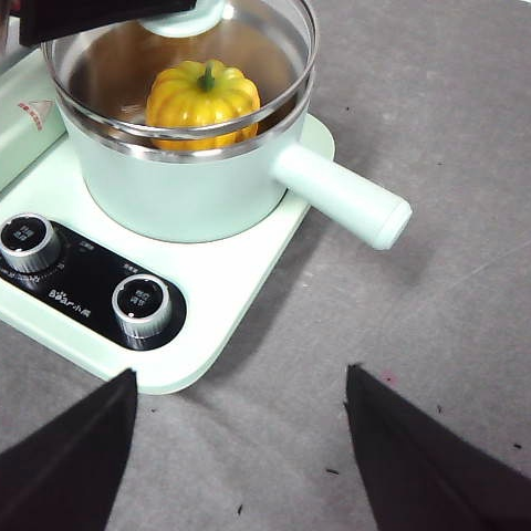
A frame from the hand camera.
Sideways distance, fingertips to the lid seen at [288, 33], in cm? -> 2.9 cm right
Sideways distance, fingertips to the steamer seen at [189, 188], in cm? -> 3.0 cm left
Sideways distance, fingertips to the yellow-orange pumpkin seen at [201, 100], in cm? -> 2.6 cm left
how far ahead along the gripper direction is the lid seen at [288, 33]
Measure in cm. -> 24.1 cm
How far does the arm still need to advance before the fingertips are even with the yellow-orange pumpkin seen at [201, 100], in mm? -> 245 mm
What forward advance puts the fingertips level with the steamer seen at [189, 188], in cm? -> 17.6 cm
